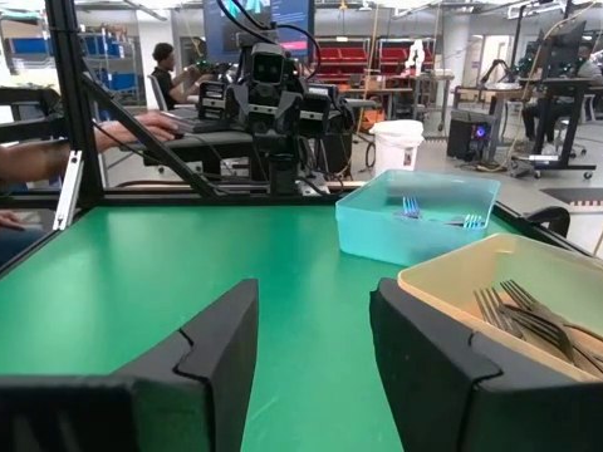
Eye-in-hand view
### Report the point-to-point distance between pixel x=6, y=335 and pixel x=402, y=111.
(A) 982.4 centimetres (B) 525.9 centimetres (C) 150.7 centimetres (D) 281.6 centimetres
B

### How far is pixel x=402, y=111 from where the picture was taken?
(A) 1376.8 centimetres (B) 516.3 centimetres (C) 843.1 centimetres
B

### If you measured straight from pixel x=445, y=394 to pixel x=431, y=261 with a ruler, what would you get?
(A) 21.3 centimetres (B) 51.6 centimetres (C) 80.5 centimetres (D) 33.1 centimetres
D

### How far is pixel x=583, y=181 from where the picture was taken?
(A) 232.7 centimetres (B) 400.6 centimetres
B

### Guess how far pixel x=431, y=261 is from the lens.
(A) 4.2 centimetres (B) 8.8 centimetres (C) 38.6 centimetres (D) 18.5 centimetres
C

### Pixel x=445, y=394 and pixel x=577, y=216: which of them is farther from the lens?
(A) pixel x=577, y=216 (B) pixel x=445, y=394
A

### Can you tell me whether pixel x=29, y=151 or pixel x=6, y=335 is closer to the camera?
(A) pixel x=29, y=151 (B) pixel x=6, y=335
B

